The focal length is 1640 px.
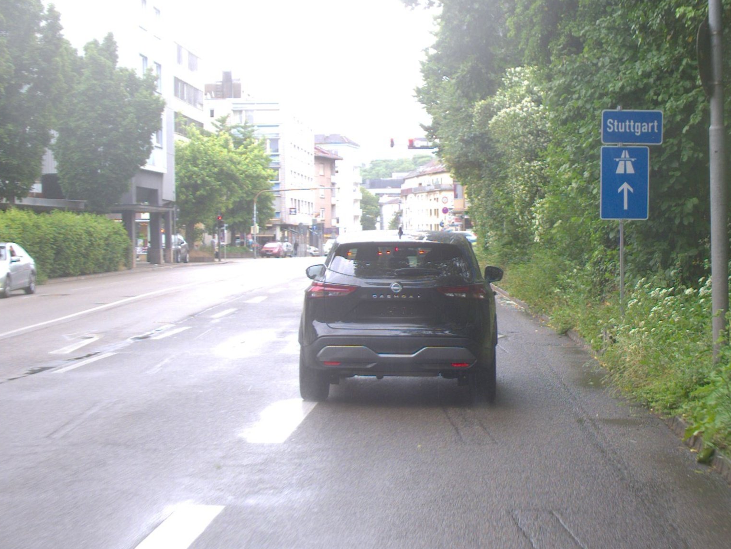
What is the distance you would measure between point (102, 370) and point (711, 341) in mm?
7169

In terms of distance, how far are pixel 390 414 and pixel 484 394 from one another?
83 cm

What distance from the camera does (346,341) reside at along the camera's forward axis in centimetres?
1417

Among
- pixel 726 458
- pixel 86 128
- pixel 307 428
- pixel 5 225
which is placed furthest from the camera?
pixel 86 128

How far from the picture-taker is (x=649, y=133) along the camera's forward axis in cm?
1996

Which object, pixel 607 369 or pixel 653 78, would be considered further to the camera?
pixel 653 78

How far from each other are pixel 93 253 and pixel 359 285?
49.5 metres

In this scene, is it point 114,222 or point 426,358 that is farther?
point 114,222

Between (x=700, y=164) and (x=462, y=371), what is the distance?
11.9 meters

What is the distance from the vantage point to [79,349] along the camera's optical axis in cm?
2138

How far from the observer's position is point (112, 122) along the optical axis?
232 ft

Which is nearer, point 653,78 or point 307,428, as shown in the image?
point 307,428

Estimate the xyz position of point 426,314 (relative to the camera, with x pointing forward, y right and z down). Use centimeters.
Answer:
(1408, 52, 34)

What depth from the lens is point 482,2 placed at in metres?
39.0

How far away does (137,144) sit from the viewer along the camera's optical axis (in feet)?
235

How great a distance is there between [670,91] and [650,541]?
12942 millimetres

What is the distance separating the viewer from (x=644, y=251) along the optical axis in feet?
80.4

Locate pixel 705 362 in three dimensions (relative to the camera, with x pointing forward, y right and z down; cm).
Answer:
(1510, 314, 81)

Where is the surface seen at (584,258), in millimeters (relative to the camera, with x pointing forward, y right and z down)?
(26908, 3599, -265)

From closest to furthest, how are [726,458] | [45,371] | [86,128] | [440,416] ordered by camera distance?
[726,458] → [440,416] → [45,371] → [86,128]

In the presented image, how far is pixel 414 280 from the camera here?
14058 millimetres

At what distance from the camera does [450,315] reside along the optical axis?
1407 cm

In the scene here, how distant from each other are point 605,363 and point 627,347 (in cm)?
32
